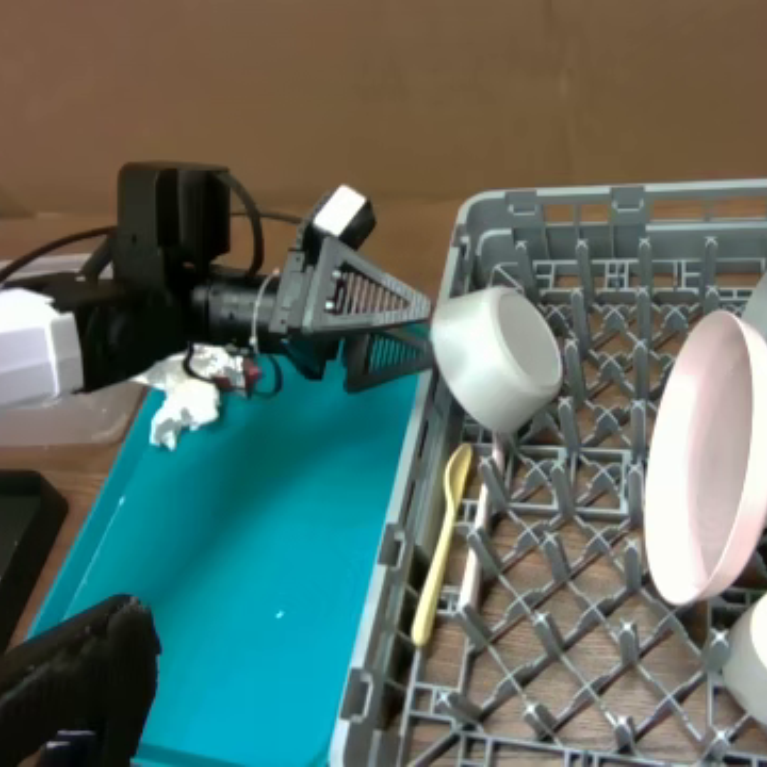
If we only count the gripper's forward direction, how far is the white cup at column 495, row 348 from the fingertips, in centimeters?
39.3 centimeters or so.
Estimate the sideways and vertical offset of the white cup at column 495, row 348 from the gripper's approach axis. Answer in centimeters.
Move the gripper 1.0 centimeters to the right and 11.6 centimeters down.
